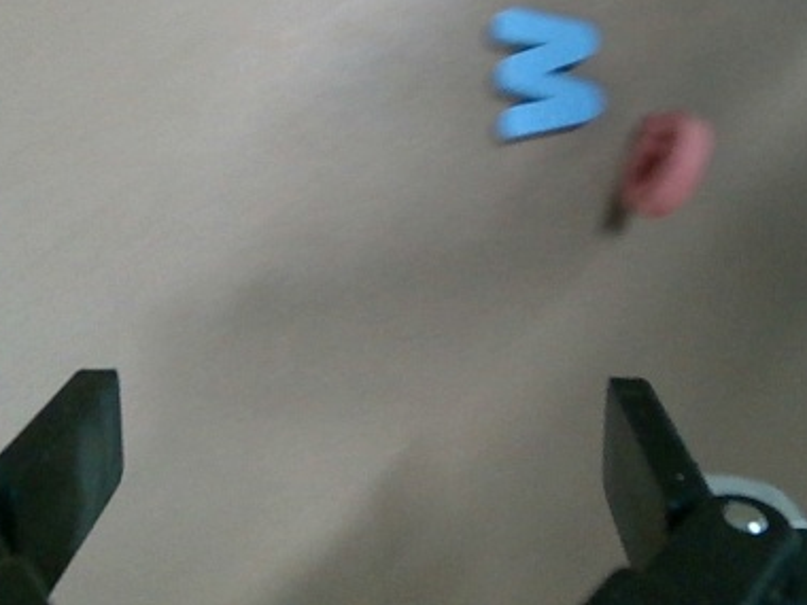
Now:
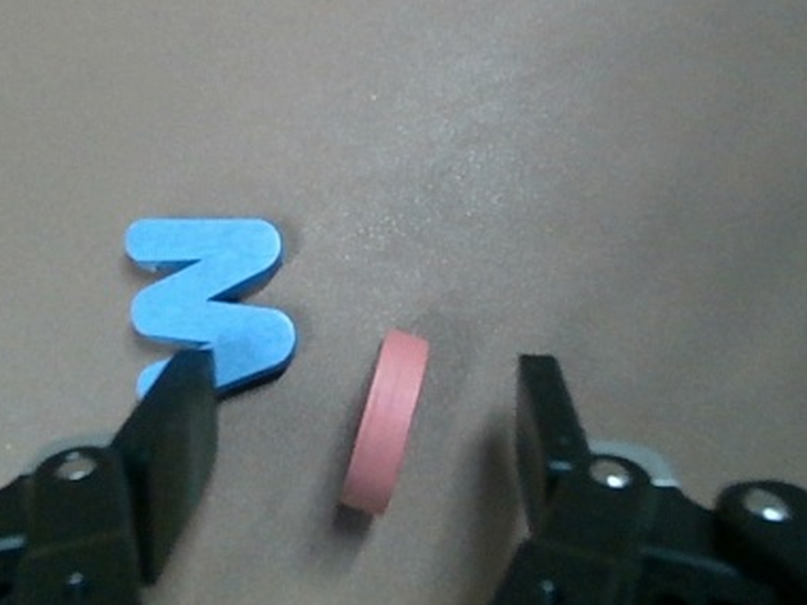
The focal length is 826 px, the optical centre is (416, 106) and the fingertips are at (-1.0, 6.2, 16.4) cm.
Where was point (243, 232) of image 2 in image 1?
[573, 30]
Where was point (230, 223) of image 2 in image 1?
[564, 22]
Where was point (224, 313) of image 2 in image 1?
[557, 82]
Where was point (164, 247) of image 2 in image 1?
[519, 32]
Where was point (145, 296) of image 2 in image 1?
[505, 63]
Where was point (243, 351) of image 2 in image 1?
[570, 108]
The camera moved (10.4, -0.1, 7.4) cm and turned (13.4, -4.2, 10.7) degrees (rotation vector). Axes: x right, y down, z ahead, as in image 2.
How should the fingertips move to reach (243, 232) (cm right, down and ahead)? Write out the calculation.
Match in image 1: (573, 30)
Lens distortion: small
With the camera's turn undone = (573, 30) rotated by (-13.4, 4.2, -10.7) degrees = (638, 189)
Shift in x = 638 - 243 = 395 px
Pixels from centre = 638 - 416 = 222 px
Depth = (focal length * move right - pixels from centre * move ahead) / shift = (826 * 10.4 - 222 * 7.4) / 395 = (8590.4 - 1642.8) / 395 = 6947.6 / 395 = 17.6 cm
Right of the camera = (x - centre x) * depth / focal length = (243 - 416) * 17.6 / 826 = -3.7 cm
Down from the camera = (y - centre y) * depth / focal length = (232 - 106) * 17.6 / 826 = 2.7 cm
Offset = (right, down, depth) - fingertips = (-3.7, 2.7, 17.6) - (-1.0, 6.2, 16.4) = (-2.7, -3.5, 1.2) cm
Would closing now pinch that exact spot? no
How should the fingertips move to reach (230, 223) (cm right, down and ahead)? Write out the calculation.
Match in image 1: (564, 22)
Lens distortion: small
With the camera's turn undone = (564, 22) rotated by (-13.4, 4.2, -10.7) degrees = (627, 183)
Shift in x = 627 - 230 = 397 px
Pixels from centre = 627 - 416 = 211 px
Depth = (focal length * move right - pixels from centre * move ahead) / shift = (826 * 10.4 - 211 * 7.4) / 397 = (8590.4 - 1561.4) / 397 = 7029 / 397 = 17.7 cm
Right of the camera = (x - centre x) * depth / focal length = (230 - 416) * 17.7 / 826 = -4.0 cm
Down from the camera = (y - centre y) * depth / focal length = (223 - 106) * 17.7 / 826 = 2.5 cm
Offset = (right, down, depth) - fingertips = (-4.0, 2.5, 17.7) - (-1.0, 6.2, 16.4) = (-3.0, -3.7, 1.3) cm
Would closing now pinch that exact spot? no
